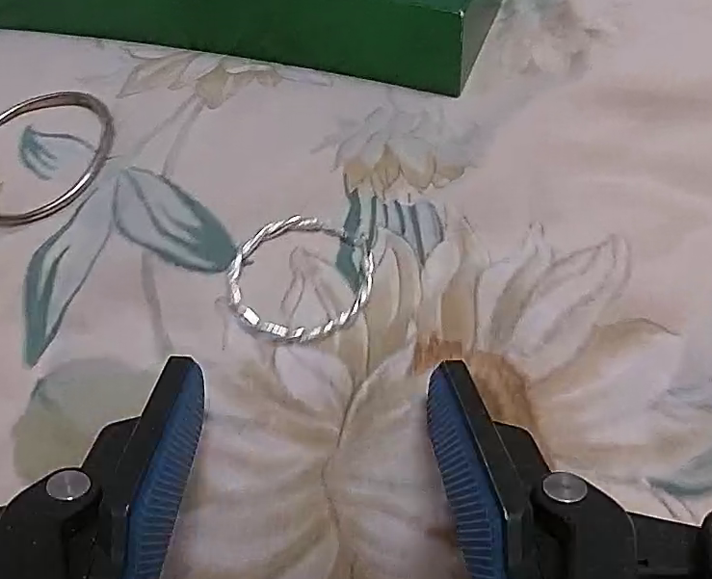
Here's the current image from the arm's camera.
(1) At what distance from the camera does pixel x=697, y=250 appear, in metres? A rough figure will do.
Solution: 0.15 m
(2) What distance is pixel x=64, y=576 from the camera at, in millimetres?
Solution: 59 mm
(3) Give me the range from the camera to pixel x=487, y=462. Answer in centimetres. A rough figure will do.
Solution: 8 cm
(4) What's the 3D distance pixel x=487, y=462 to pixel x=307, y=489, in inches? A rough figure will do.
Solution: 2 in
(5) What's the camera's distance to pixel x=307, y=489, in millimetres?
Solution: 126 mm
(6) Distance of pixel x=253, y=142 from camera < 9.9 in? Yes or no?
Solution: Yes
